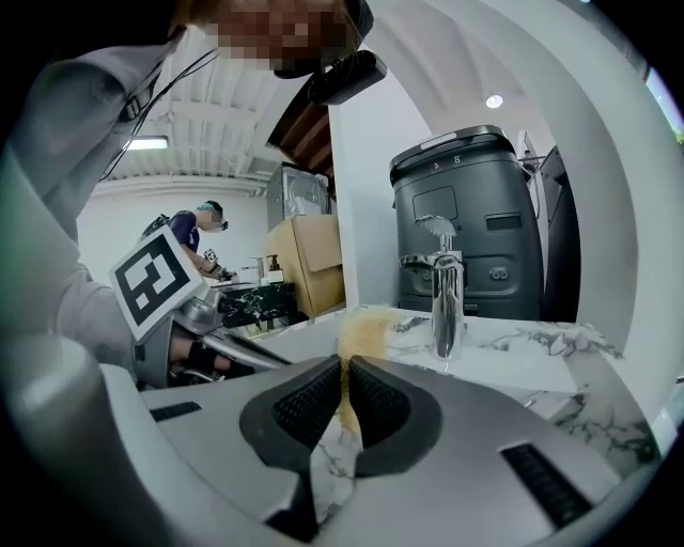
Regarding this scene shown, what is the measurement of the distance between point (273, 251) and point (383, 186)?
0.81 meters

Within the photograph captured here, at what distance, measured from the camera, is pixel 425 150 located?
0.48m

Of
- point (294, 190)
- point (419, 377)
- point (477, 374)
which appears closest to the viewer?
point (419, 377)

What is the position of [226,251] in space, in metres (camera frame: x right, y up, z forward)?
(-2.464, 0.502, 2.863)

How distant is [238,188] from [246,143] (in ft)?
4.08

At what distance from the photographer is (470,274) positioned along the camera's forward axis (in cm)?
47.0

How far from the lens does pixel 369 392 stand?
0.265 ft

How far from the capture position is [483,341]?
0.19 meters

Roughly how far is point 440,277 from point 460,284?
26 millimetres

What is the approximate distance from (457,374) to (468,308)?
0.43m

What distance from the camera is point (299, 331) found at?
0.869ft

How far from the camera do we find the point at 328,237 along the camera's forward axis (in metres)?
0.82

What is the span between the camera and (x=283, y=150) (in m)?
2.12

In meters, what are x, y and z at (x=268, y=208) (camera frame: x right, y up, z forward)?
(-0.985, 0.860, 1.866)

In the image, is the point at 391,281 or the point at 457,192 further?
the point at 391,281

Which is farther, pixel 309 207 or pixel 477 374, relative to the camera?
pixel 309 207

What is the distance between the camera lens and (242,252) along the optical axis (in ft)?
10.09
